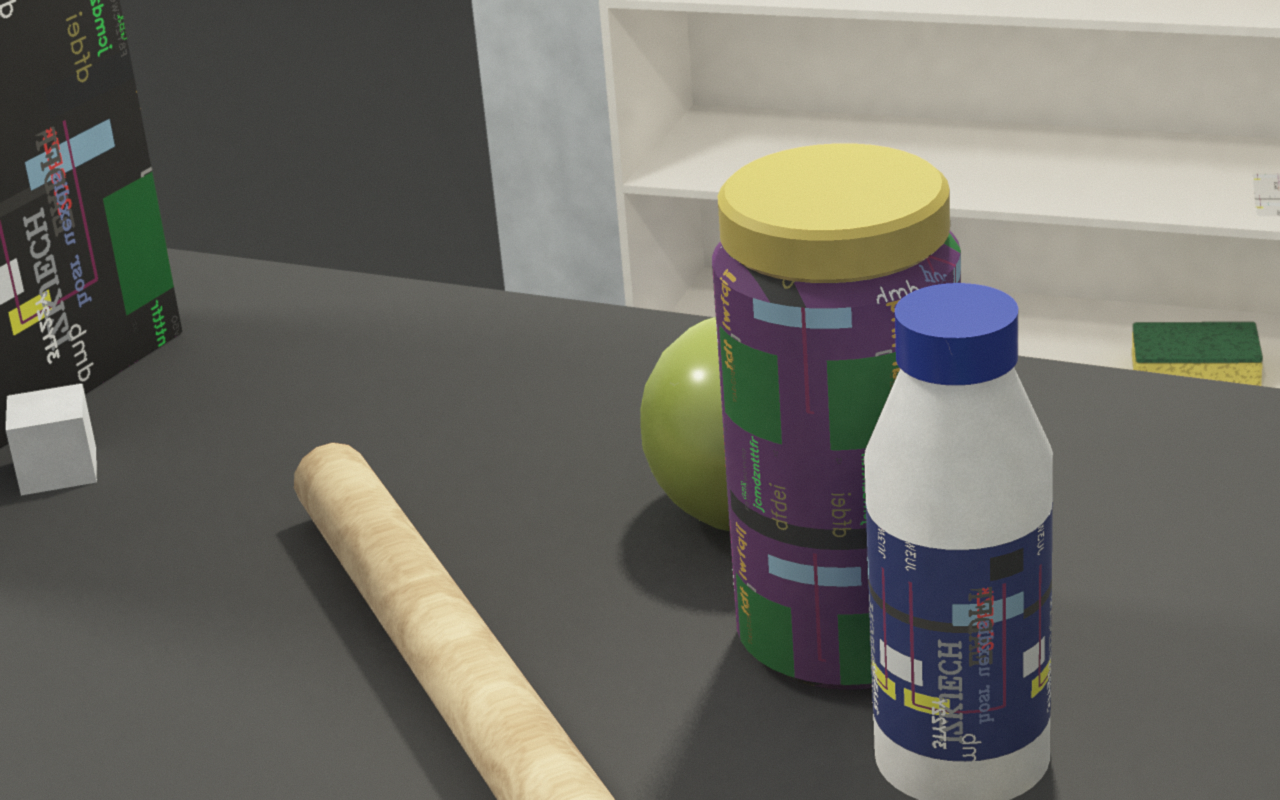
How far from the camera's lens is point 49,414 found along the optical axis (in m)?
0.794

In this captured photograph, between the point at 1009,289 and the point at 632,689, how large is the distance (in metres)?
1.558

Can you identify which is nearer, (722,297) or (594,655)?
(722,297)

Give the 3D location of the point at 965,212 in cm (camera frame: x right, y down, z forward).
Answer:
(27.1, -15.6, 194.1)

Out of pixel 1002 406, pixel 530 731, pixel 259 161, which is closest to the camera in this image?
pixel 1002 406

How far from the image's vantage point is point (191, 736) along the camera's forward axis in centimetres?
66.7

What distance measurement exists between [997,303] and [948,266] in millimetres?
44

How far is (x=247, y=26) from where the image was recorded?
3.584 meters

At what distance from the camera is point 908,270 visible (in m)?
0.605

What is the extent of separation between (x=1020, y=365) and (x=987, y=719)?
0.250m

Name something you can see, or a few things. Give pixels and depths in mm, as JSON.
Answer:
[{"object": "bottle", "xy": [960, 555], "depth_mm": 576}, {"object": "block", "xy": [51, 439], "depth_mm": 792}]

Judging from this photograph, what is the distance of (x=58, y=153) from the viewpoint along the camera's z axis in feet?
2.709

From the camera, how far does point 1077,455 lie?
768mm

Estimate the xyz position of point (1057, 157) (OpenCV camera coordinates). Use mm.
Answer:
(362, -210, 2021)

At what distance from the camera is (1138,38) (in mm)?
2021

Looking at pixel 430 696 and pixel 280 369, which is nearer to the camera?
pixel 430 696

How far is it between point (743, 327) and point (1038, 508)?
93mm

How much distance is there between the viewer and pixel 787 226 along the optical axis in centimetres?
59.7
